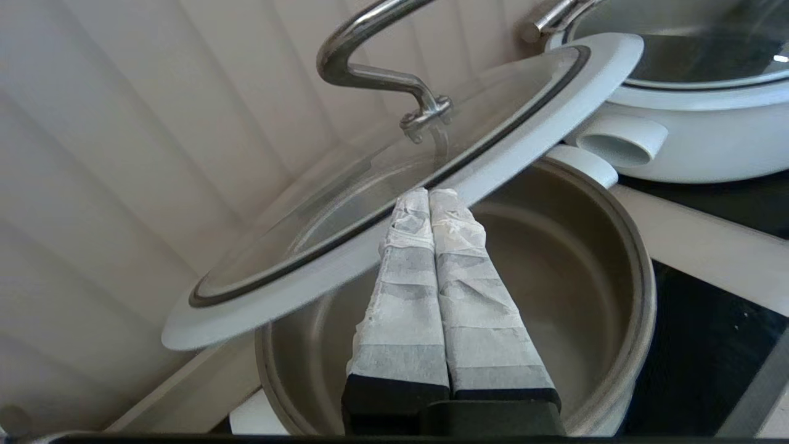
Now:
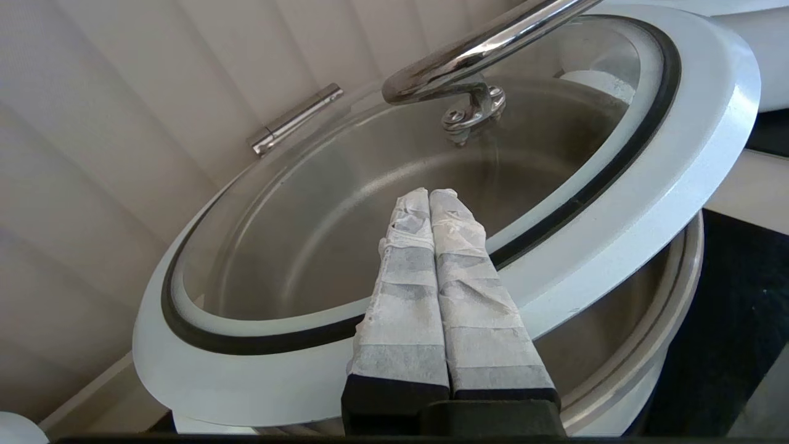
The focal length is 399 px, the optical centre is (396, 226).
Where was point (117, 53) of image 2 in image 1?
[180, 128]
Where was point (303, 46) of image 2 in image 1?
[330, 113]
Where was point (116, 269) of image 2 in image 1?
[163, 305]
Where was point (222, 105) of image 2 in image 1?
[261, 164]
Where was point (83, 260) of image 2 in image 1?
[138, 298]
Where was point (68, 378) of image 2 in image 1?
[117, 399]
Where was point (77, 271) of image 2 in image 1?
[132, 307]
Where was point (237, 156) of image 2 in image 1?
[270, 205]
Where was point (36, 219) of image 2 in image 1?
[104, 265]
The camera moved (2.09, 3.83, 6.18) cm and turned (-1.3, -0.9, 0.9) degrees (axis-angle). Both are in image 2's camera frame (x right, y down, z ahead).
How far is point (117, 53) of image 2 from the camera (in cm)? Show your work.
In image 1: (180, 128)
Lens distortion: small
Without the rotation = (180, 128) rotated by (1.3, 0.9, -0.9) degrees = (185, 123)
Shift in y = 123 − 53 = 70 px
Pixels from centre = 123 − 226 = -103 px
Depth = (focal length × move down − pixels from centre × move ahead) / shift = (399 × 3.83 − (-103) × 6.18) / 70 = (1528.17 − (-636.54)) / 70 = 2164.71 / 70 = 30.9 cm
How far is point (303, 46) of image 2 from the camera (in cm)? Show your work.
In image 1: (330, 113)
Lens distortion: small
Without the rotation = (330, 113) rotated by (1.3, 0.9, -0.9) degrees = (334, 104)
Shift in y = 104 − 46 = 58 px
Pixels from centre = 104 − 226 = -122 px
Depth = (focal length × move down − pixels from centre × move ahead) / shift = (399 × 3.83 − (-122) × 6.18) / 58 = (1528.17 − (-753.96)) / 58 = 2282.13 / 58 = 39.3 cm
